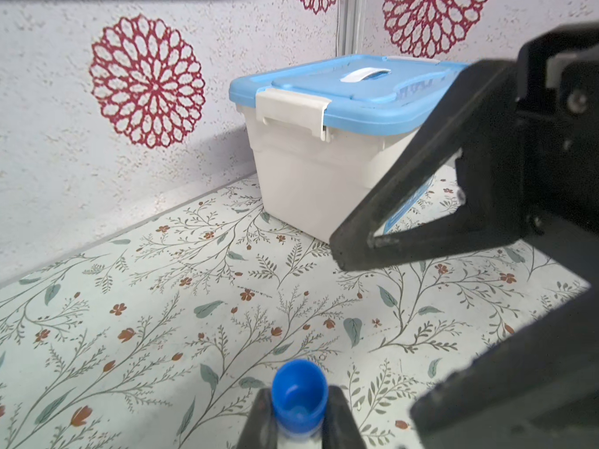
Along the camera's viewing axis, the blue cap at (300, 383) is 9 cm out.
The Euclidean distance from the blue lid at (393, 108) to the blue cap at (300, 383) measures 24 cm.
